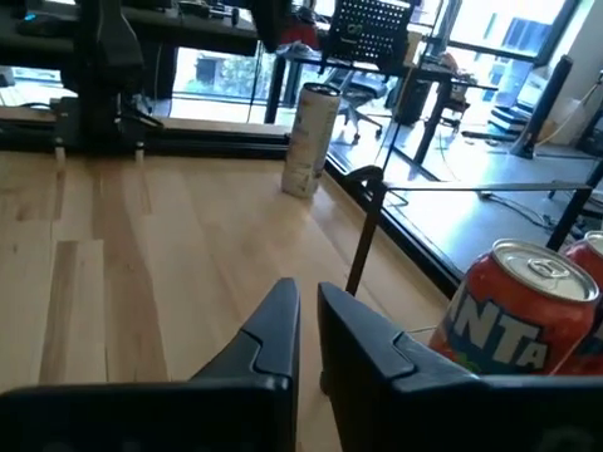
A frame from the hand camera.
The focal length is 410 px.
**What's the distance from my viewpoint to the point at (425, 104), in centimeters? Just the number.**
385.7

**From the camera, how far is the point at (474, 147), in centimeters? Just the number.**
444.7

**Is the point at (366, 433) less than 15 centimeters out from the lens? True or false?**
True

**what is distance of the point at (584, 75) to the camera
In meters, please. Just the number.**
4.892

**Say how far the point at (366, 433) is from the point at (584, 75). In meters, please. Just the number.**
6.097

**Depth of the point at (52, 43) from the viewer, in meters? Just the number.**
0.833

